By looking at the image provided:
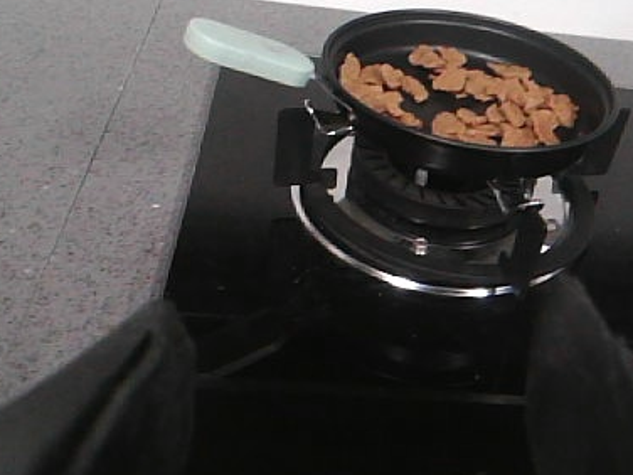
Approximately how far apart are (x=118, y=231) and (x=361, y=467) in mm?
192

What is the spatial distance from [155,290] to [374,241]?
4.49 inches

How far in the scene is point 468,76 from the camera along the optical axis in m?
0.48

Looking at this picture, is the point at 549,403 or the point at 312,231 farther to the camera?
the point at 312,231

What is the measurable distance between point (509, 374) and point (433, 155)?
0.363ft

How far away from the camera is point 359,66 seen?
47.0 centimetres

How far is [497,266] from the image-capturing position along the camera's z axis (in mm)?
434

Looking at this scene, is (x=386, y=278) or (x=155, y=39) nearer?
(x=386, y=278)

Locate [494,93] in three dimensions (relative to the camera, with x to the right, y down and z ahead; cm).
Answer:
(10.3, -8.3, 46.8)

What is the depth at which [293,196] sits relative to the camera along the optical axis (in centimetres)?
47.3

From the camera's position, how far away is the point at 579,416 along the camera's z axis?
103mm

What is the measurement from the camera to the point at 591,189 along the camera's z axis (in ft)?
1.71

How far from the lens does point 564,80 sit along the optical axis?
47.2cm

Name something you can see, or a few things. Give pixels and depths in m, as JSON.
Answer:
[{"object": "meat", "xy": [462, 95], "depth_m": 0.468}, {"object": "pale handle", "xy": [248, 53], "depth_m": 0.377}]

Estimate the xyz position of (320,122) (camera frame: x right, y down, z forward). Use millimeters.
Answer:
(2, -62, 441)

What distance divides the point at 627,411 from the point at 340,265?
352mm

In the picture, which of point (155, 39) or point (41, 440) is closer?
point (41, 440)

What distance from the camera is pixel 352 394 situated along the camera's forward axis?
378mm
